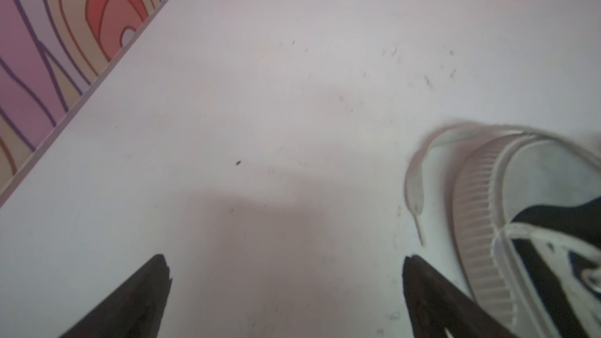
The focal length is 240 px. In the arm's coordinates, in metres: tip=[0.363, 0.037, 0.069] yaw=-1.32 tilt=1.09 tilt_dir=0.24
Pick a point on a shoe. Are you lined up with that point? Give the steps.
Shoe: at (537, 203)
Going straight down, the gripper lands at: (281, 283)
Offset right in the image ≈ 0.137 m
Offset up in the image ≈ 0.031 m
Image right, in the arm's axes = (cos(yaw), sin(yaw)) = (cos(-1.32), sin(-1.32)) = (0.248, -0.969)
Image up, in the arm's axes = (-sin(yaw), cos(yaw)) = (0.969, 0.248)
Move = offset right · image right + offset up · image up = 0.137 · (0.248, -0.969) + 0.031 · (0.969, 0.248) = (0.064, -0.125) m
Target = tip + move = (0.363, 0.037) + (0.064, -0.125) = (0.427, -0.088) m
Length of the move = √(0.064² + (-0.125)²) = 0.140 m
Lined up (within 0.02 m)? 0.140 ≥ 0.02, so no
